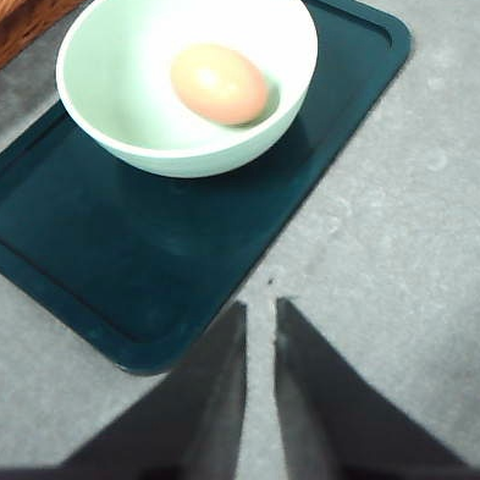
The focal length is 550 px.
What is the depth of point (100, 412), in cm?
25.5
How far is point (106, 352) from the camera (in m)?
0.262
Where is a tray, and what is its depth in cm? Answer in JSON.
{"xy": [133, 254], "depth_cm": 29.1}
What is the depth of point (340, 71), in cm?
34.6
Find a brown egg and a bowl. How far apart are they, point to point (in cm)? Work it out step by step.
Brown egg: at (218, 82), depth ≈ 29.3 cm
Bowl: at (120, 47), depth ≈ 32.0 cm
Difference across the image ≈ 6.4 cm
Depth difference = 32.0 - 29.3 = 2.7 cm
Straight-line distance = √(difference across the image² + depth difference²) = √(6.4² + 2.7²) = 6.9 cm
